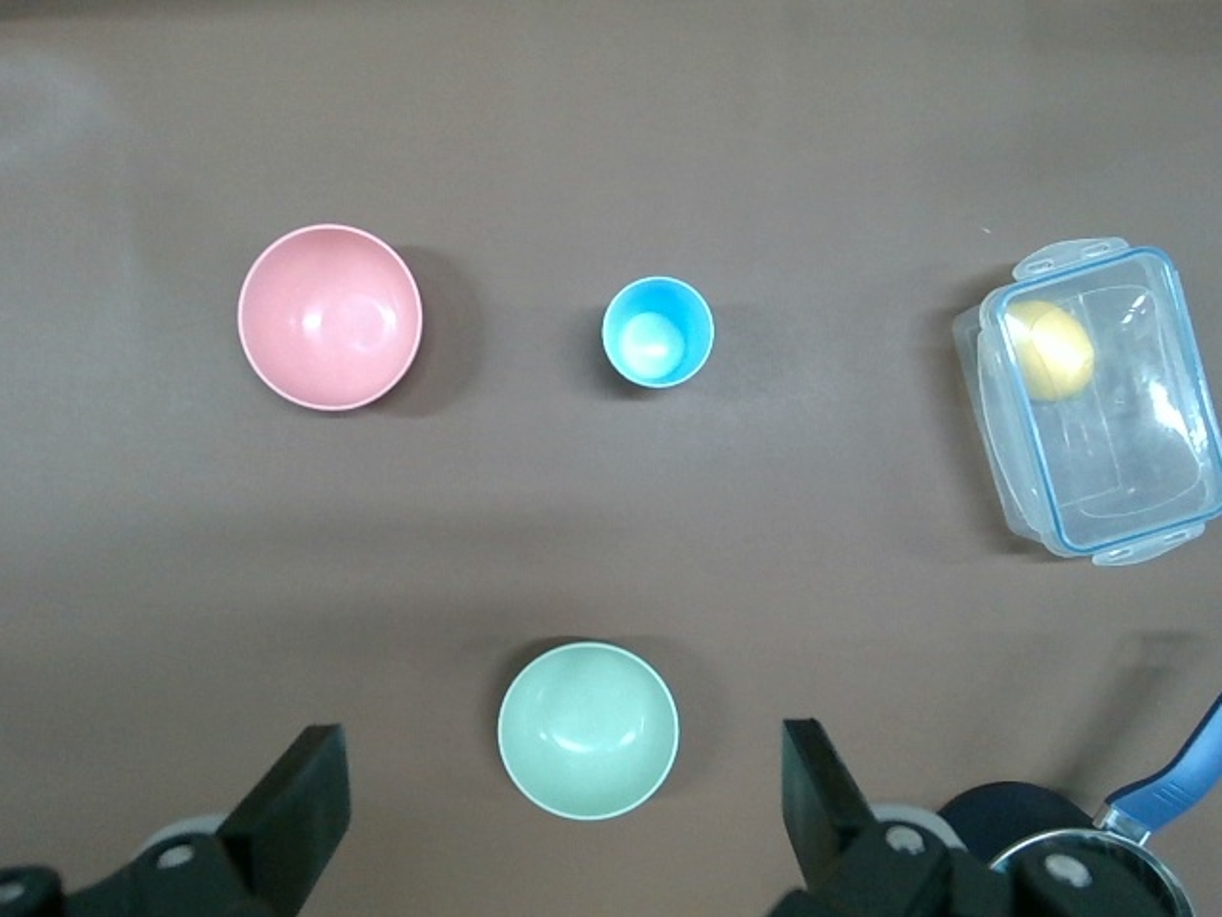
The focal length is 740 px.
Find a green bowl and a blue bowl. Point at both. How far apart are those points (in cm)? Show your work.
Green bowl: pixel (587, 730), depth ≈ 59.9 cm
Blue bowl: pixel (655, 323), depth ≈ 58.3 cm
Offset across the image ≈ 33.1 cm
Depth offset = 59.9 − 58.3 = 1.6 cm
Straight-line distance = √(offset across the image² + depth offset²) = √(33.1² + 1.6²) = 33.1 cm
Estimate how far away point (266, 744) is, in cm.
60.4
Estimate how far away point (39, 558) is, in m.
0.596
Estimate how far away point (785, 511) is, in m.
0.600
